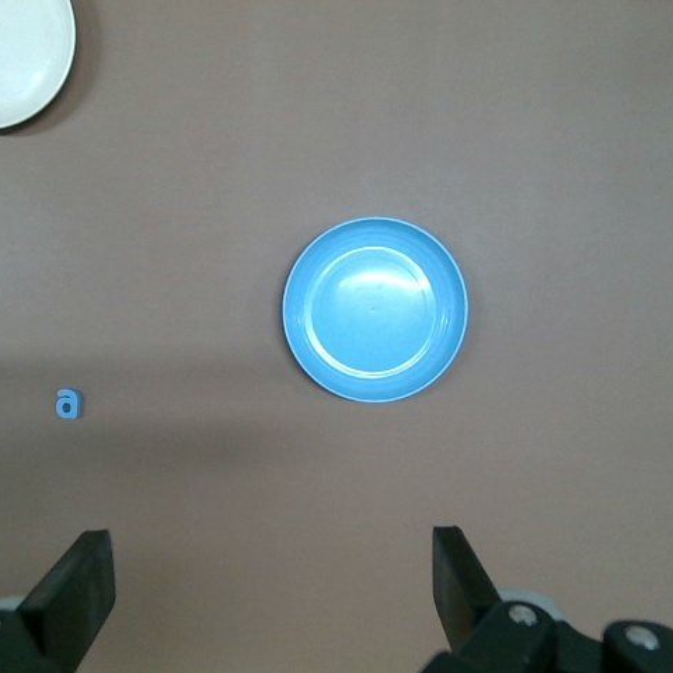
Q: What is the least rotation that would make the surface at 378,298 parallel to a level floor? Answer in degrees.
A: 0°.
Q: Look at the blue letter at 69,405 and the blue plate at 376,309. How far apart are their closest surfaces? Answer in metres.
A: 0.24 m.
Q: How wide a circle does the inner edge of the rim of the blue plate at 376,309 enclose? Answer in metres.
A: 0.19 m.
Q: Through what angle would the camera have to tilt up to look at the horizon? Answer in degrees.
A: 85°.
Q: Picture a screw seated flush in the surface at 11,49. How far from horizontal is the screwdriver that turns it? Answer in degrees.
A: 89°.
